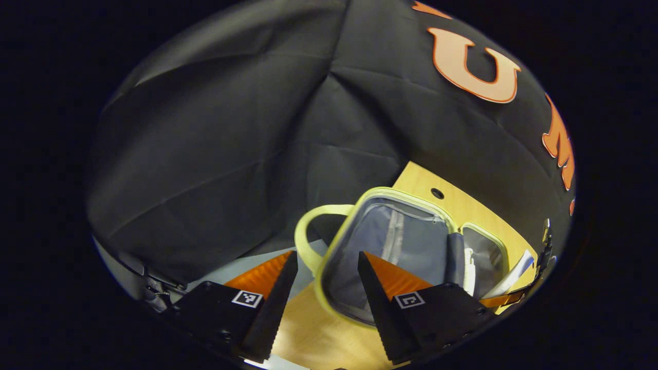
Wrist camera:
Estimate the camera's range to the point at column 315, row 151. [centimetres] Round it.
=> Approximately 66 centimetres
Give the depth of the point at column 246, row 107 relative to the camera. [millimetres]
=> Approximately 383 millimetres
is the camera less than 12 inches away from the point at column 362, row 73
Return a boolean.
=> False
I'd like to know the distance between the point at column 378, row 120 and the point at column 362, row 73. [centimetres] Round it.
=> Approximately 22 centimetres
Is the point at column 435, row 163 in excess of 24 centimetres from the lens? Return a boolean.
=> True
